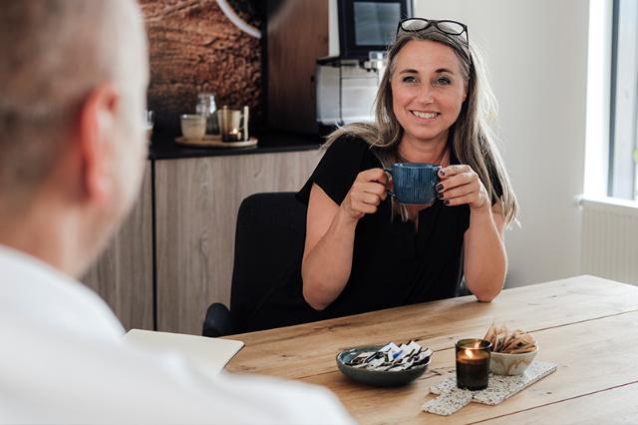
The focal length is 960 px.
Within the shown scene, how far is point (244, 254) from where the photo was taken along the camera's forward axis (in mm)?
2551

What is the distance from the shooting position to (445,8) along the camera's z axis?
4172 millimetres

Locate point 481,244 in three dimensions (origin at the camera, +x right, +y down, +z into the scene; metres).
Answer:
(0.38, 0.08, 2.25)

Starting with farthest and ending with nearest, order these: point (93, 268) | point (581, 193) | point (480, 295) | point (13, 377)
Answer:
1. point (581, 193)
2. point (93, 268)
3. point (480, 295)
4. point (13, 377)

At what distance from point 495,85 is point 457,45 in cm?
195

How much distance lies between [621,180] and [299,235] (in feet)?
7.16

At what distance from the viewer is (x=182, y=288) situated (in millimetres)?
3641

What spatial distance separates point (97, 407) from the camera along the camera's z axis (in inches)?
22.0

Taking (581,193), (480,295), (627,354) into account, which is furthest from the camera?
(581,193)

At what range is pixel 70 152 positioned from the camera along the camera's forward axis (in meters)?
0.65

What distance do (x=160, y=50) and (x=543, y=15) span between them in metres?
1.65

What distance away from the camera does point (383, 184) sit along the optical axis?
213cm

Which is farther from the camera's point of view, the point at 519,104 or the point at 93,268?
the point at 519,104

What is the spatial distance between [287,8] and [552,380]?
9.05 ft

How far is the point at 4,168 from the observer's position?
2.10ft

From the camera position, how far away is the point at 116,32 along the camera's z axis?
2.17 ft

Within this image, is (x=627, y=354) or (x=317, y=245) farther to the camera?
(x=317, y=245)

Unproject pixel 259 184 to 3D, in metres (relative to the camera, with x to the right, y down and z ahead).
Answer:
(-0.23, -0.11, 3.70)

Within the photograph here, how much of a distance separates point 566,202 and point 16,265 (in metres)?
3.88

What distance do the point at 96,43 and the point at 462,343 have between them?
112 cm

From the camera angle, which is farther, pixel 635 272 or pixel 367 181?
pixel 635 272

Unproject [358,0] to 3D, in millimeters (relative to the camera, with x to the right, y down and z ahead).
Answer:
(153, -823, 3746)

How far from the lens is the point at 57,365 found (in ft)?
1.81
